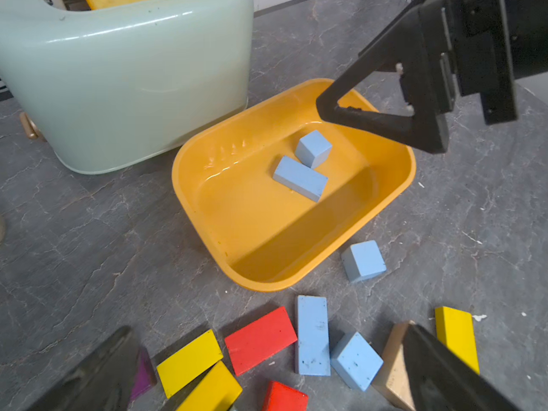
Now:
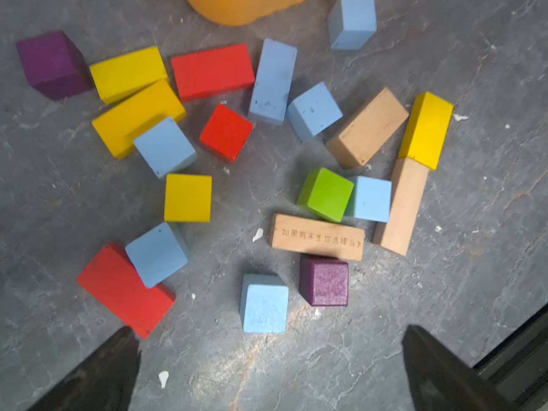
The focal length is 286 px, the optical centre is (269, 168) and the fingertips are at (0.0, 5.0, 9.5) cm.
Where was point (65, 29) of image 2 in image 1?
[132, 328]
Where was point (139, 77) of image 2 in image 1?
[199, 365]
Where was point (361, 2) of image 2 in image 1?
[367, 248]
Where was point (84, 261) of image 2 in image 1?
out of view
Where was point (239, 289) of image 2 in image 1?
out of view
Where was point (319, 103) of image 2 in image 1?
[359, 355]
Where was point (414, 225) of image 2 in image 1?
out of view
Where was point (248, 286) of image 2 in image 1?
out of view
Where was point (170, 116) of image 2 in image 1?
[233, 404]
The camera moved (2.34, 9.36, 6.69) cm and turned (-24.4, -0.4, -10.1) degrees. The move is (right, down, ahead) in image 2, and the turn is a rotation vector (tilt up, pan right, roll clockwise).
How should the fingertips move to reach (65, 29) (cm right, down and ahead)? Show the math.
Same point in image 1: (132, 328)
Lens distortion: small, but non-square pixels can throw off triangulation
Estimated depth ≈ 21.8 cm
Right of the camera ≈ -15.6 cm
Down from the camera ≈ -9.9 cm
From the fingertips = (right, down, depth) - fingertips = (-15.6, -9.9, 21.8) - (0.0, 5.0, 9.5) = (-15.6, -14.9, 12.3) cm
Between the fingers? no
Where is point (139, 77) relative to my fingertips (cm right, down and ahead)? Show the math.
Same point in image 1: (199, 365)
Lens distortion: small, but non-square pixels can throw off triangulation
Estimated depth ≈ 21.2 cm
Right of the camera ≈ -9.7 cm
Down from the camera ≈ -6.3 cm
From the fingertips = (right, down, depth) - fingertips = (-9.7, -6.3, 21.2) - (0.0, 5.0, 9.5) = (-9.7, -11.3, 11.7) cm
Between the fingers? no
